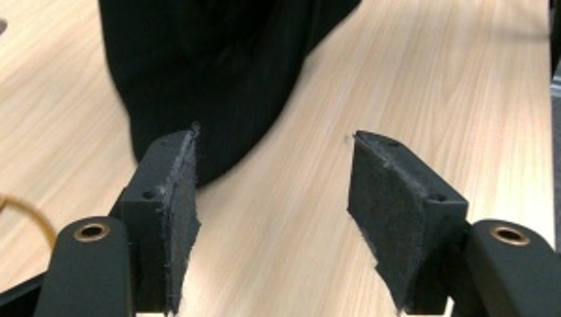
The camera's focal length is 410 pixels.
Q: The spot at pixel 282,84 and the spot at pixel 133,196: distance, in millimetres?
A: Just about 251 millimeters.
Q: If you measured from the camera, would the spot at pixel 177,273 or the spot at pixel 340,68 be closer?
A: The spot at pixel 177,273 is in front.
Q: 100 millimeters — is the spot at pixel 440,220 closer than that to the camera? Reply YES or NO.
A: YES.
